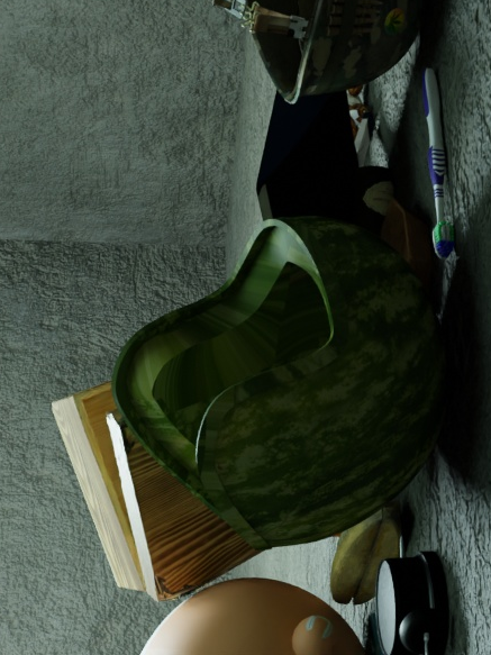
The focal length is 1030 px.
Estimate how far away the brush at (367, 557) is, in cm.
102.0
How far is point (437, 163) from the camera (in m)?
0.872
